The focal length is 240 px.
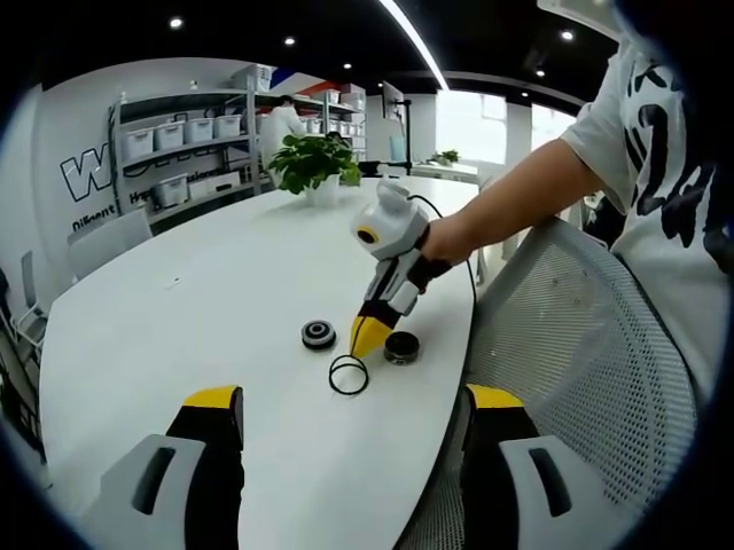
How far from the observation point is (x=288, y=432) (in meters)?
0.20

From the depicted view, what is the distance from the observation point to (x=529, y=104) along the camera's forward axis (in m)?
3.36

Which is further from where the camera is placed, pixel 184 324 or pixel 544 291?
pixel 184 324

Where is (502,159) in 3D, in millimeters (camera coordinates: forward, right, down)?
(4269, 3134, -2660)

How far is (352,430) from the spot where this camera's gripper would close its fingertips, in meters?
0.12

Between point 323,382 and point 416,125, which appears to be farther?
point 416,125

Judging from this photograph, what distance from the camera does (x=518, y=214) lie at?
251 millimetres

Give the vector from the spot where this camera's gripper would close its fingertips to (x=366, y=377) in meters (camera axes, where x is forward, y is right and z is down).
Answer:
(0.140, 0.001, 0.051)

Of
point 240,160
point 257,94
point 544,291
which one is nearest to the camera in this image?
point 544,291

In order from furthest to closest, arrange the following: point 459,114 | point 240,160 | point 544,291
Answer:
point 459,114
point 240,160
point 544,291

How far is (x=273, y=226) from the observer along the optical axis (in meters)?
0.74

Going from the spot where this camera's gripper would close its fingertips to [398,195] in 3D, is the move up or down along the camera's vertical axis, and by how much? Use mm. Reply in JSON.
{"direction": "up", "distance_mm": 148}

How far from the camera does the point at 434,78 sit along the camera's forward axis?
12.407 feet

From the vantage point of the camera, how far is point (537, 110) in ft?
10.90

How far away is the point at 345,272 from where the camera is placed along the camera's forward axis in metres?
0.47

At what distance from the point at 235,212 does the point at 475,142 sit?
5388 millimetres

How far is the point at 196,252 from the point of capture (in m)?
0.58

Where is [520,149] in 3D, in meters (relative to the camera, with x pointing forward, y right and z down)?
(3.971, 3.502, -2.878)

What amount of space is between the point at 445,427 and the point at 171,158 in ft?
9.87

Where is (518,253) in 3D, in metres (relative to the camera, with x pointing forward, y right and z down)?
(0.314, 0.239, -0.039)

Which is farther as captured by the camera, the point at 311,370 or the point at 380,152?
the point at 380,152

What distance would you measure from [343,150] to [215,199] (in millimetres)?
2292

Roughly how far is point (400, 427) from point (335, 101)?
4386mm

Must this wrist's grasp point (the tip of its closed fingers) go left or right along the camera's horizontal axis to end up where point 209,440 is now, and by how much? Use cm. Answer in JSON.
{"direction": "left", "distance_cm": 5.5}

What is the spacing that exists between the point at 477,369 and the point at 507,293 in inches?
4.97

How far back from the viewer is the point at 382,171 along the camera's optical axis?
6.509 ft

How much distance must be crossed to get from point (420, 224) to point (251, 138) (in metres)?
2.59
